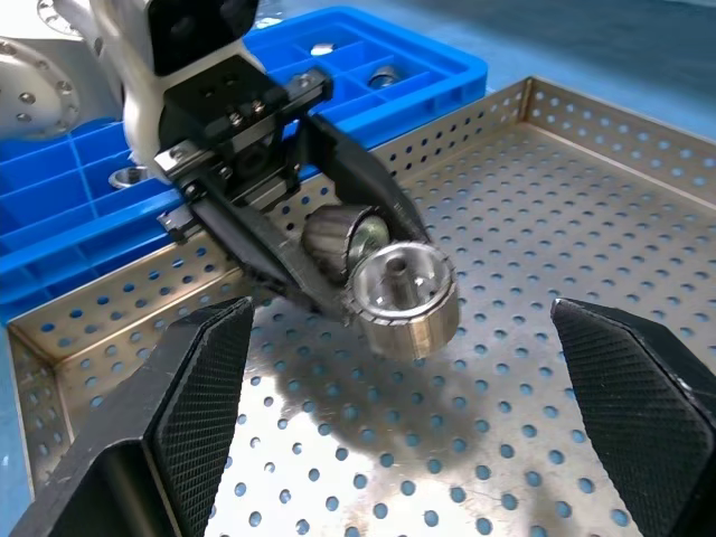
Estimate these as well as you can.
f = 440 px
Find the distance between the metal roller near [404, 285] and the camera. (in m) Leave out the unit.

0.144

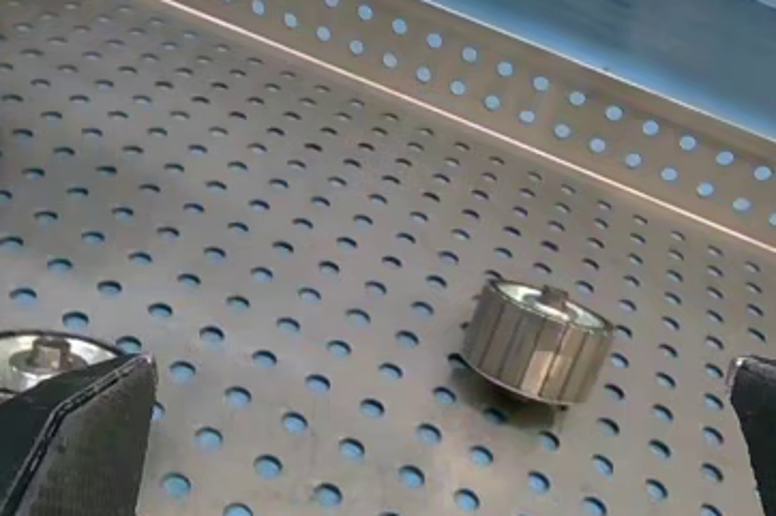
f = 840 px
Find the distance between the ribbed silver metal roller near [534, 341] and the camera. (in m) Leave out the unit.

0.209

